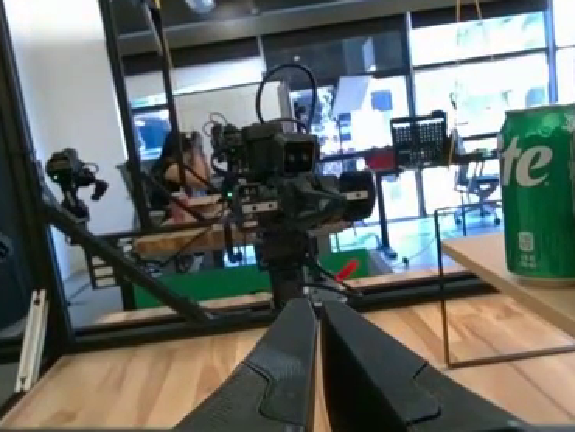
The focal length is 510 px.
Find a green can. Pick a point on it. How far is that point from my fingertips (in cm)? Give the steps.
Where the fingertips would meet: pixel (328, 328), depth ~ 10.9 cm
Green can: pixel (538, 128), depth ~ 32.5 cm
Ahead = object depth - fingertip depth = 32.5 - 10.9 = 21.6 cm
Right of the fingertips ~ 15.7 cm
Down from the fingertips ~ -9.2 cm
Total distance = sqrt(ahead**2 + right**2 + down**2) = sqrt(21.6**2 + 15.7**2 + (-9.2)**2) = 28.2 cm
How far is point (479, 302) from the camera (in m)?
0.740
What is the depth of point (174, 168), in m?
2.597
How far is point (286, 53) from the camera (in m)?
4.555
